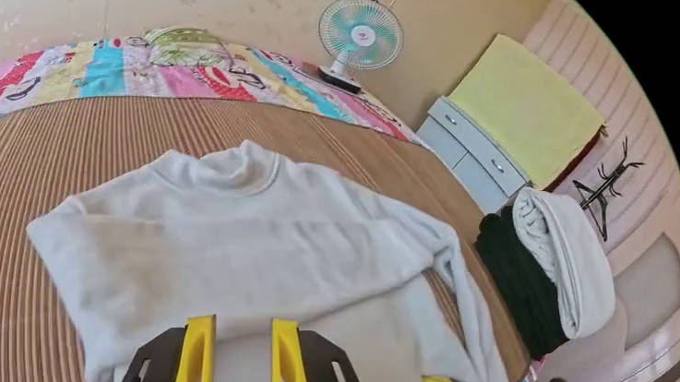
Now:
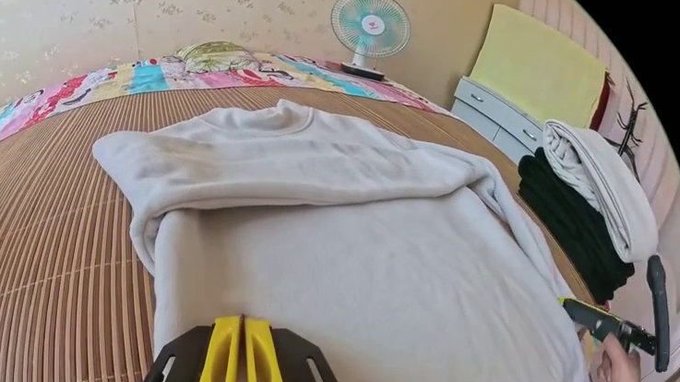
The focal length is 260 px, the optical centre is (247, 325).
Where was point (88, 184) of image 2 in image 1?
[22, 270]
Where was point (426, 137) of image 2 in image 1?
[393, 185]
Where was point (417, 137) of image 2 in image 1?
[384, 186]
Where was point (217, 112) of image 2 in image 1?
[172, 158]
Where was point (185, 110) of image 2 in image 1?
[137, 135]
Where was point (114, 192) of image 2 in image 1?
[52, 292]
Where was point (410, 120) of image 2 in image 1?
[379, 156]
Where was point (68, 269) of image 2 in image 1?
out of view
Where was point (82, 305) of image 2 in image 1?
out of view
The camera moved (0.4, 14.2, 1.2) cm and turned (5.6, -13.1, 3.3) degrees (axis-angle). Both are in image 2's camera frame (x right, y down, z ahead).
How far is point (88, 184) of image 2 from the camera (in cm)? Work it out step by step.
Match in image 1: (22, 270)
Lens distortion: too large to triangulate
Depth by eye ≈ 24.2 cm
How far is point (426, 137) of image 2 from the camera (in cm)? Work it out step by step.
Match in image 1: (393, 185)
Lens distortion: too large to triangulate
Depth by eye ≈ 44.5 cm
